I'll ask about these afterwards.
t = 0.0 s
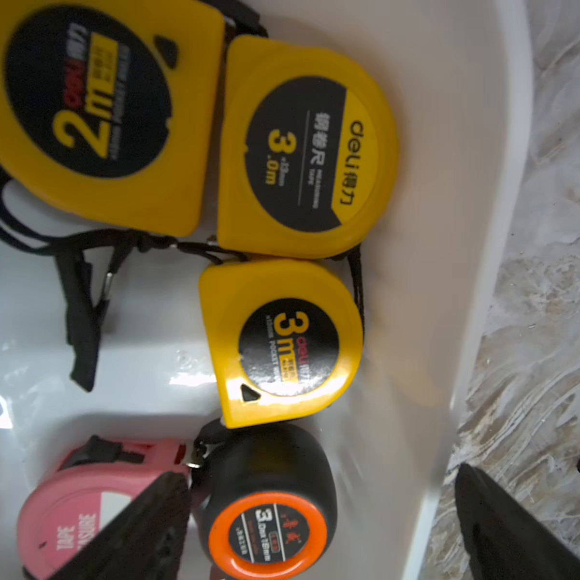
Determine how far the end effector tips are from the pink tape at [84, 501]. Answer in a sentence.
From the fingertips, the distance to the pink tape at [84, 501] comes to 96 mm.
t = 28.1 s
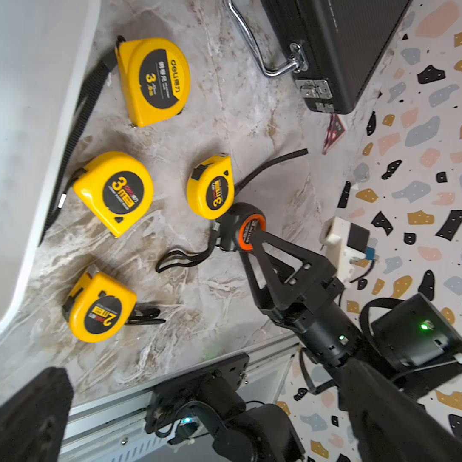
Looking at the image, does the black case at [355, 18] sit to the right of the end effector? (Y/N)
Y.
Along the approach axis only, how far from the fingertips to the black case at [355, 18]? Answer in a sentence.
To be level with the black case at [355, 18], the gripper must still advance 284 mm.
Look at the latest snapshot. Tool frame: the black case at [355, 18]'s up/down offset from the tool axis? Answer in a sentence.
According to the wrist camera, the black case at [355, 18] sits relative to the claw's center line at 126 mm up.
